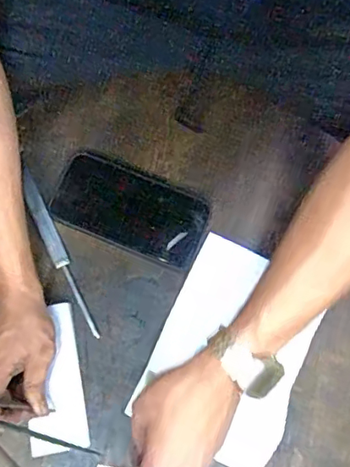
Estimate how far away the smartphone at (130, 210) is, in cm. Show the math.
Opposite edges: (60, 181), (203, 238)
True size parallel to the image plane: about 16.4 cm
Size in pixels = sqrt((203 - 60)^2 + (238 - 181)^2) = 154 px
Focal length: about 520 px
Distance from the camera = focal length * true size / size in pixels = 520 * 16.4 / 154 = 55.4 cm
